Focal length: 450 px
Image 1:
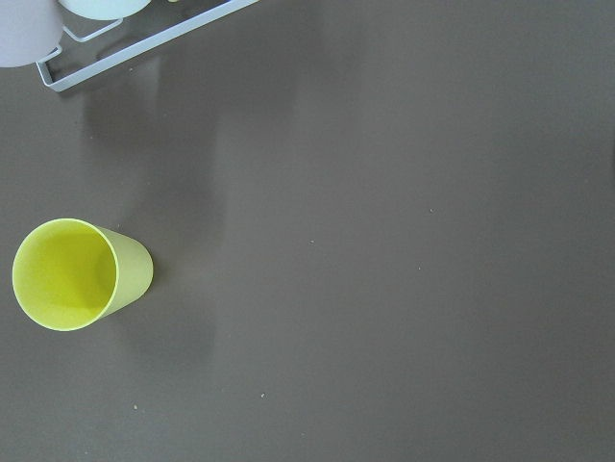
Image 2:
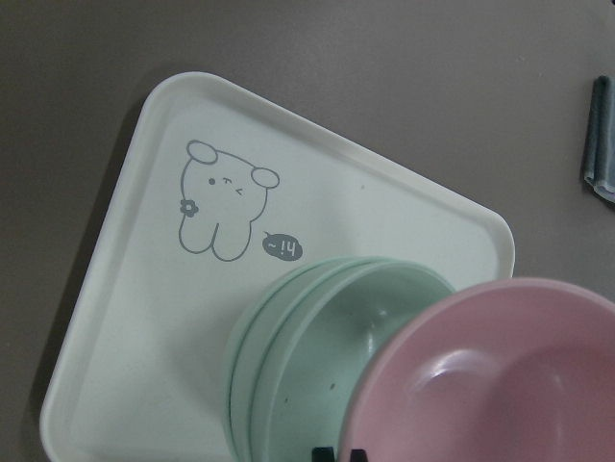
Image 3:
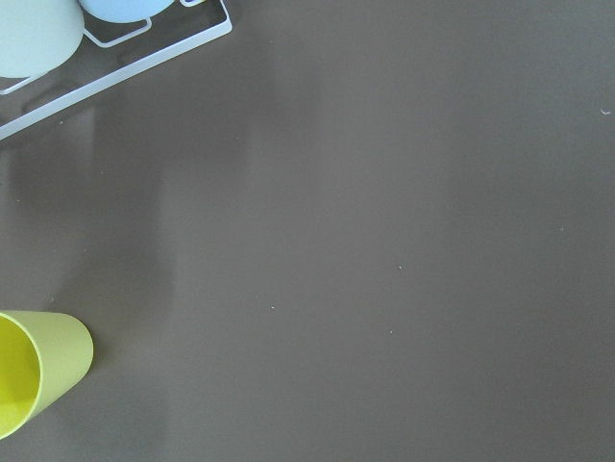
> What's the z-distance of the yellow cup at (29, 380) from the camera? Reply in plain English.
It's about 32.9 cm away.
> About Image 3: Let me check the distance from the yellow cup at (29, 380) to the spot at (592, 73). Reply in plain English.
It's about 48.7 cm.
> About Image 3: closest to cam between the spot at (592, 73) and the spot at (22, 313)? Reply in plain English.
It looks like the spot at (22, 313) is nearer.
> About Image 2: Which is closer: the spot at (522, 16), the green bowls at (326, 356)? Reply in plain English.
the green bowls at (326, 356)
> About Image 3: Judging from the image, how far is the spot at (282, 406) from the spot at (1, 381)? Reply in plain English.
About 19.7 cm apart.
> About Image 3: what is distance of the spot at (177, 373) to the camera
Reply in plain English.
About 33.3 cm from the camera.
